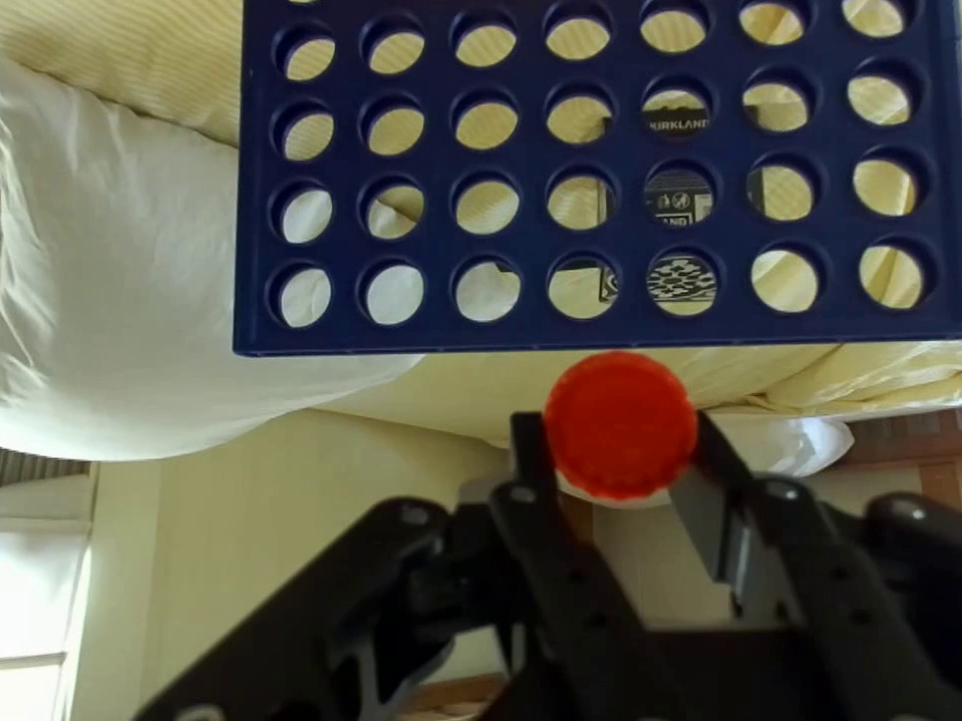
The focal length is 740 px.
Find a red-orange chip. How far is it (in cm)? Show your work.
Pixel: (618, 408)
Opposite edges: (548, 444), (693, 407)
Size in the image = sqrt((693 - 548)^2 + (444 - 407)^2) = 150 px
Actual size: about 3.1 cm
Depth = focal length * actual size / size in the image = 740 * 3.1 / 150 = 15.3 cm
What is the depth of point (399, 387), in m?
1.404
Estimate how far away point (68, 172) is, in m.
0.498
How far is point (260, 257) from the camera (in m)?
0.272
